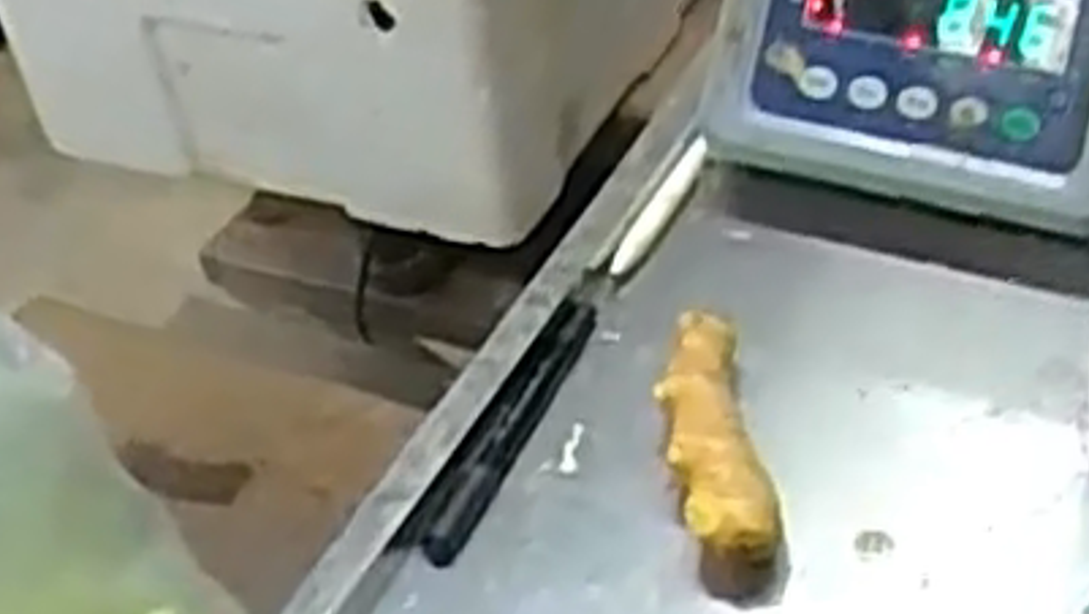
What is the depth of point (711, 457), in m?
0.688
